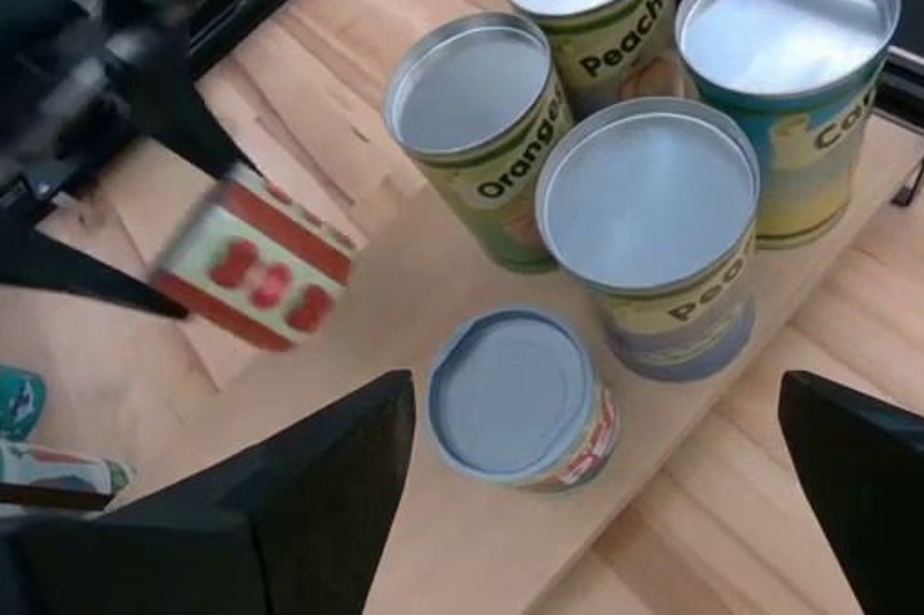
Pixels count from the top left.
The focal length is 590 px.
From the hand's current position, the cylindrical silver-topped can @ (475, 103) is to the left.
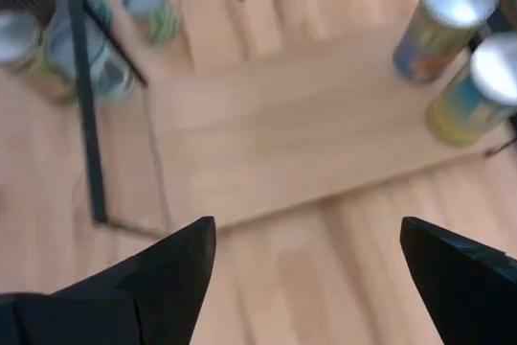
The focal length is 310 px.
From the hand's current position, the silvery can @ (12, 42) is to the left.
